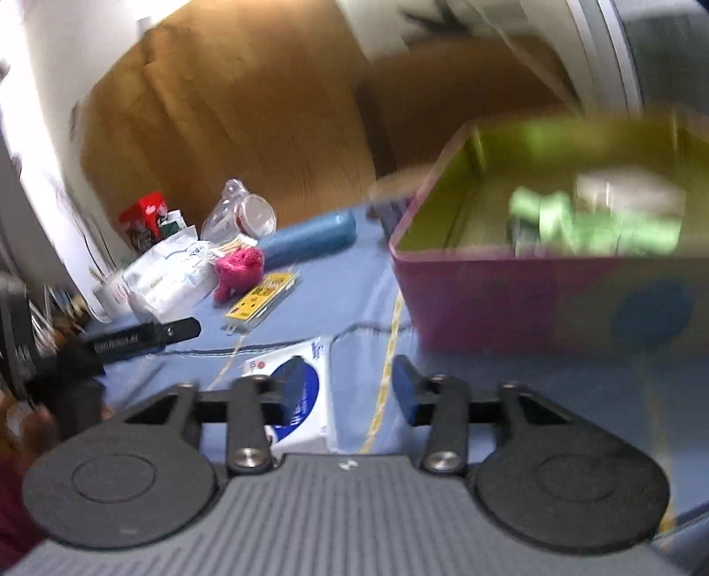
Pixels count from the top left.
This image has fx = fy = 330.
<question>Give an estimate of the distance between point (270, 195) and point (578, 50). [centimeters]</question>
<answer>67.2</answer>
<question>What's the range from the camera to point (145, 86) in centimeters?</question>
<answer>52.1</answer>
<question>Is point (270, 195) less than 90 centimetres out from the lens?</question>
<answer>Yes.</answer>
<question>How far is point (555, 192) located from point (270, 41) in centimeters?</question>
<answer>51.5</answer>
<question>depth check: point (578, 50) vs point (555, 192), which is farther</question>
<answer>point (578, 50)</answer>
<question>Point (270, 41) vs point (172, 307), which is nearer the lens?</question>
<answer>point (172, 307)</answer>
